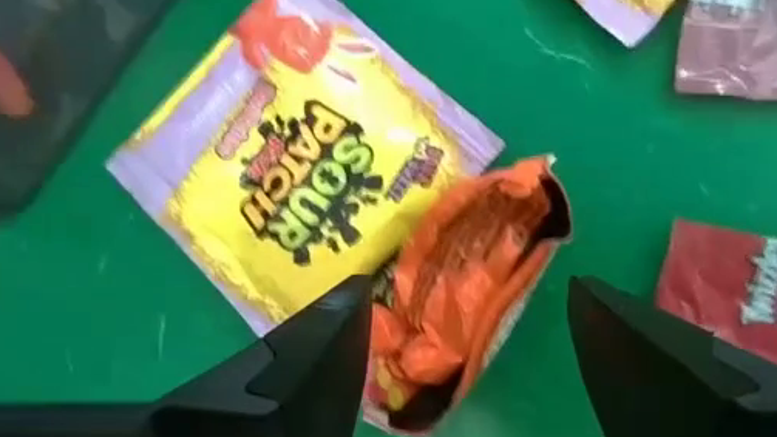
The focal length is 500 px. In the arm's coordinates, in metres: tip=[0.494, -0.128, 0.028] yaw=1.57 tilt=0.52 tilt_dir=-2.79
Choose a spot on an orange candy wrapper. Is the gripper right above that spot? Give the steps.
Orange candy wrapper: pixel (461, 275)
Going straight down, the gripper lands at: (489, 302)
Offset right in the image ~ -0.007 m
Offset up in the image ~ 0.006 m
Image right, in the arm's axes = (cos(yaw), sin(yaw)) = (cos(1.57), sin(1.57)) = (0.001, 1.000)
Image up, in the arm's axes = (-sin(yaw), cos(yaw)) = (-1.000, 0.001)
Move = offset right * image right + offset up * image up = -0.007 * (0.001, 1.000) + 0.006 * (-1.000, 0.001) = (-0.006, -0.007) m
New position = tip + move = (0.494, -0.128) + (-0.006, -0.007) = (0.488, -0.135) m
Length of the move = sqrt((-0.006)**2 + (-0.007)**2) = 0.009 m
Lined up (within 0.02 m)? 0.009 < 0.02, so yes
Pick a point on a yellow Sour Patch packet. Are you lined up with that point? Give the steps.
Yellow Sour Patch packet: pixel (291, 187)
Going straight down, the gripper lands at: (489, 302)
Offset right in the image ~ -0.054 m
Offset up in the image ~ 0.030 m
Image right, in the arm's axes = (cos(yaw), sin(yaw)) = (cos(1.57), sin(1.57)) = (0.001, 1.000)
Image up, in the arm's axes = (-sin(yaw), cos(yaw)) = (-1.000, 0.001)
Move = offset right * image right + offset up * image up = -0.054 * (0.001, 1.000) + 0.030 * (-1.000, 0.001) = (-0.030, -0.054) m
New position = tip + move = (0.494, -0.128) + (-0.030, -0.054) = (0.464, -0.182) m
Length of the move = sqrt((-0.030)**2 + (-0.054)**2) = 0.062 m
Lined up (within 0.02 m)? 0.062 >= 0.02, so no
